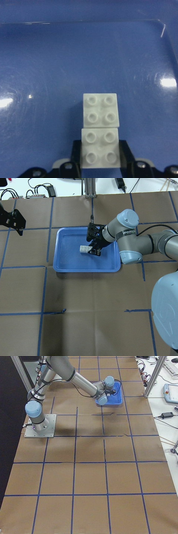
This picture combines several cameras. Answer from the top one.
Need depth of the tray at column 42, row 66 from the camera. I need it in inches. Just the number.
8
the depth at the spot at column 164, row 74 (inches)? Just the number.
8
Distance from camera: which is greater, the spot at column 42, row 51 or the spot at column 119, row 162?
spot at column 42, row 51
